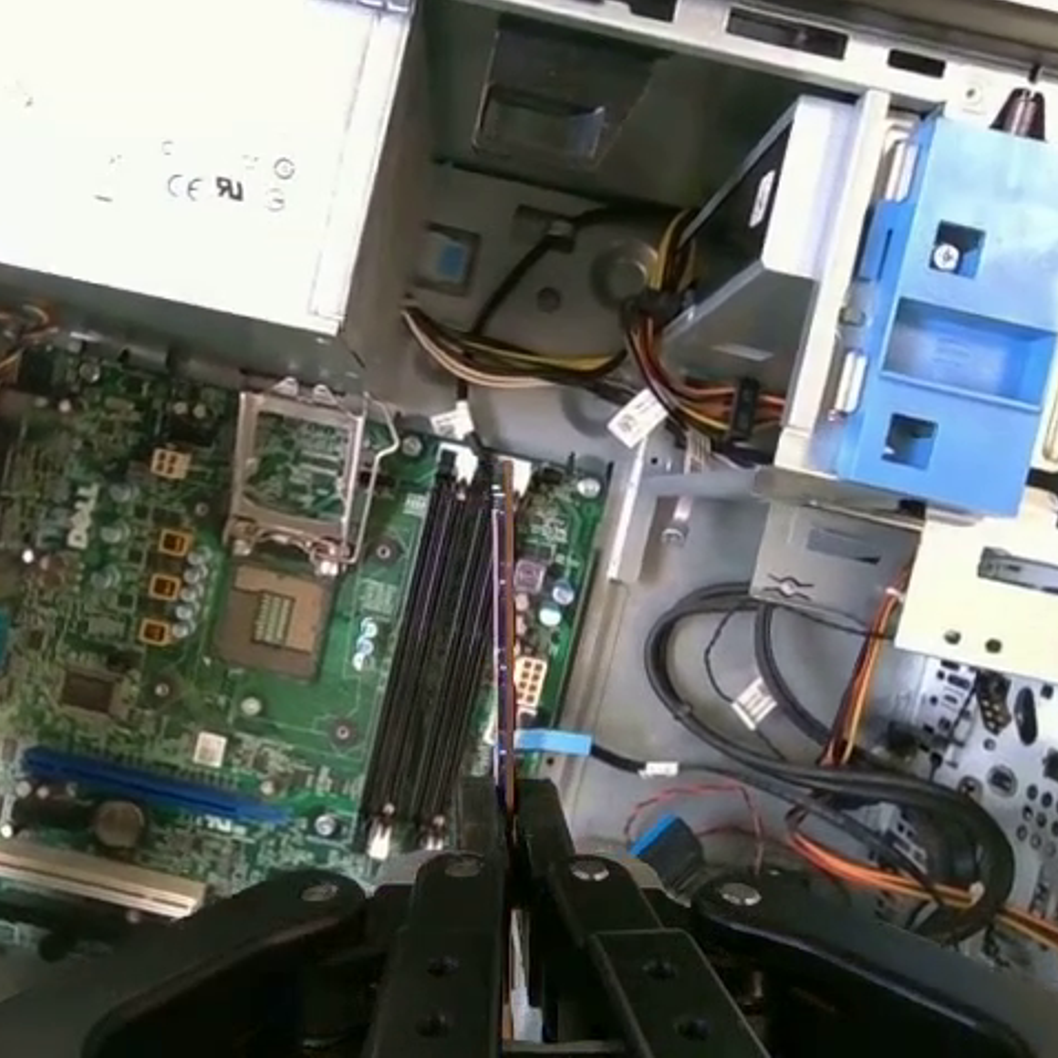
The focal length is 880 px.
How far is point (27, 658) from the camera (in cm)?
35.5
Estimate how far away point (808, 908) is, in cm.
10.3
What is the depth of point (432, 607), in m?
0.347
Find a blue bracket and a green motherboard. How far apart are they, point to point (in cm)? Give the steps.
Blue bracket: pixel (963, 288), depth ≈ 19.1 cm
Green motherboard: pixel (162, 649), depth ≈ 35.4 cm
Gap in the image plane ≈ 25.0 cm
Depth gap = 35.4 - 19.1 = 16.3 cm
Straight-line distance = √(gap in the image plane² + depth gap²) = √(25.0² + 16.3²) = 29.8 cm
